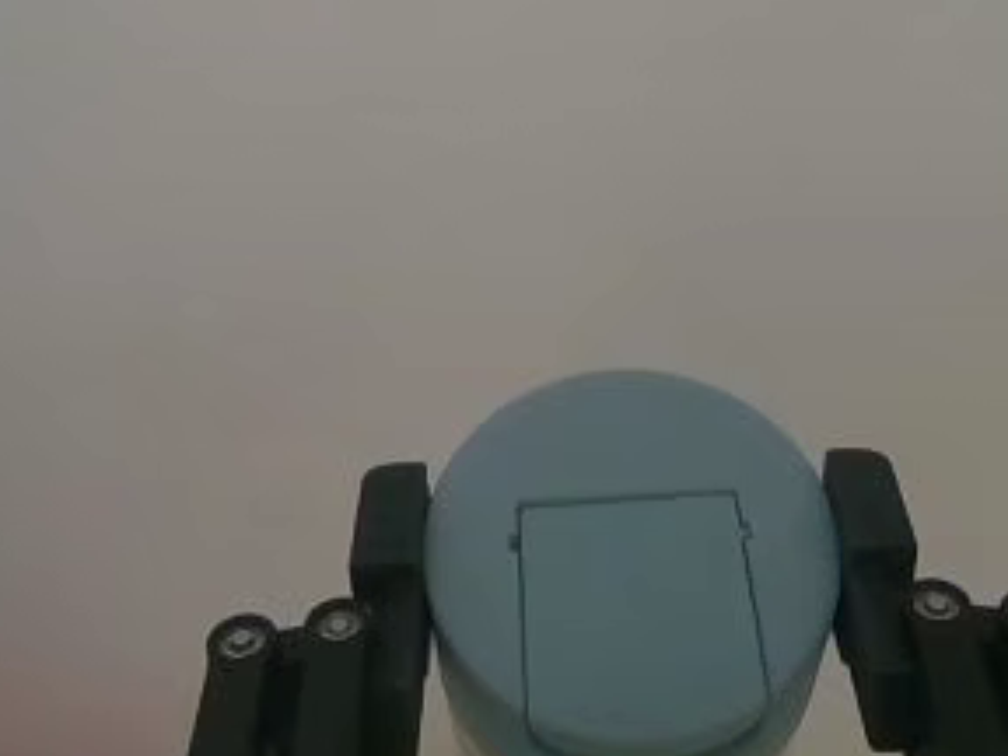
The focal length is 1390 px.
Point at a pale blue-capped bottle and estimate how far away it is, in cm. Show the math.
Position in the image: (614, 568)
Endpoints: (425, 579), (838, 579)
Size in the image = 838 - 425 = 413 px
True size ≈ 4.4 cm
Depth = focal length × true size / size in the image = 1390 × 4.4 / 413 = 14.8 cm
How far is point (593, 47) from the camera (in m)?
0.385
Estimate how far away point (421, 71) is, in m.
0.394
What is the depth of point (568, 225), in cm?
40.1
